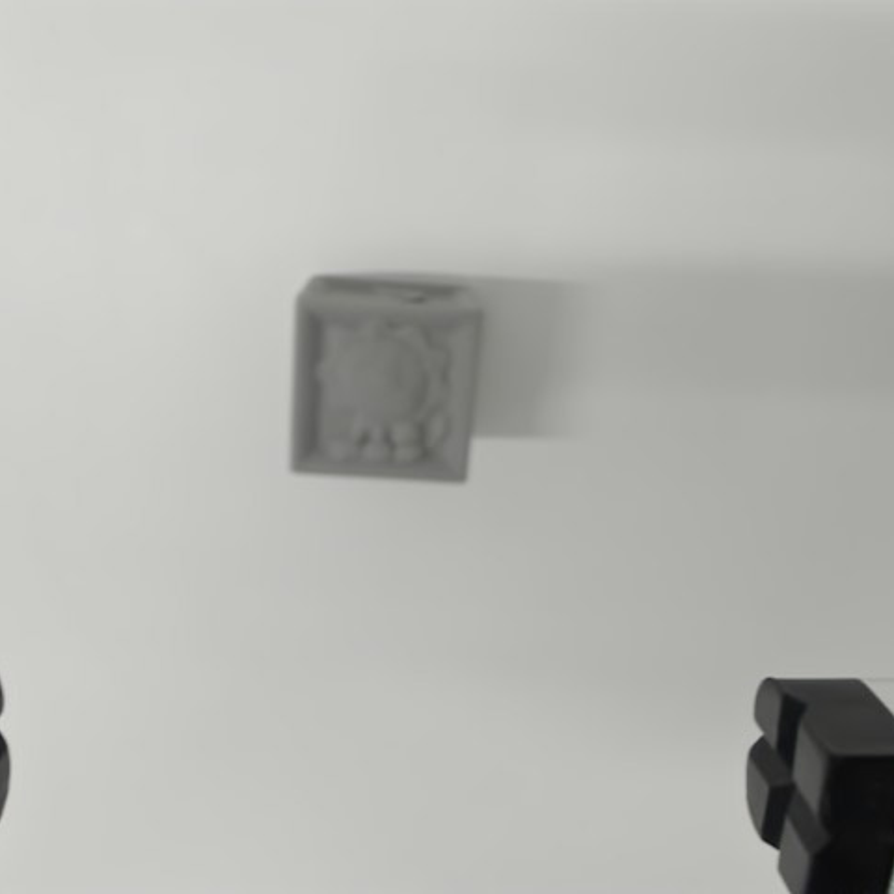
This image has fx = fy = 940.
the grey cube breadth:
52 mm
